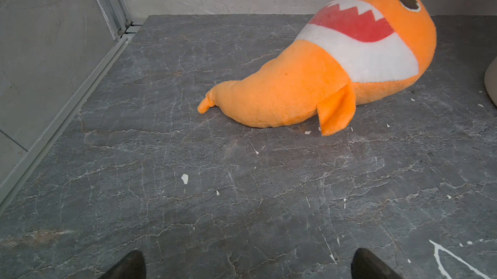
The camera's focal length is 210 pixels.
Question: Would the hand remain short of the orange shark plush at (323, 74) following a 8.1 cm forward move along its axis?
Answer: Yes.

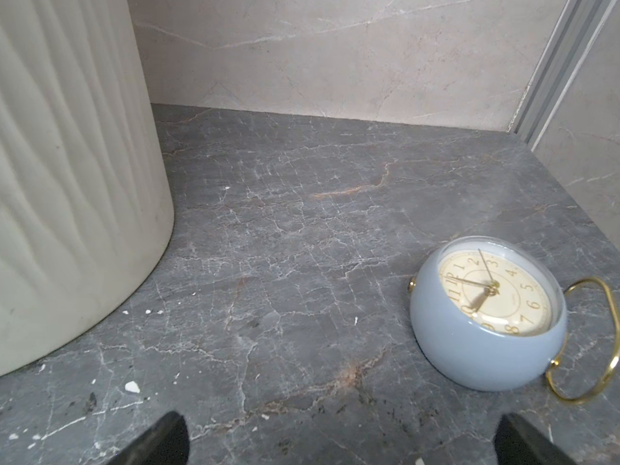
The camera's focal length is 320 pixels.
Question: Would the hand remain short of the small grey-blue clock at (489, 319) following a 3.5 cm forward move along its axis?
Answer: Yes.

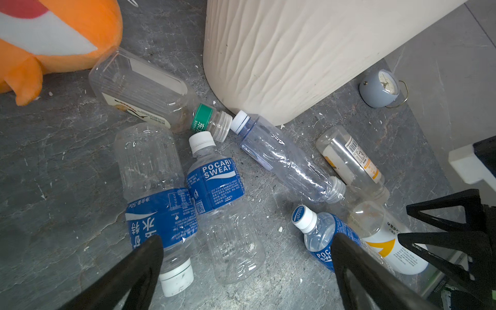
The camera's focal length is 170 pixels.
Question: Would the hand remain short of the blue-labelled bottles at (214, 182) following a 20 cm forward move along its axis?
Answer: No.

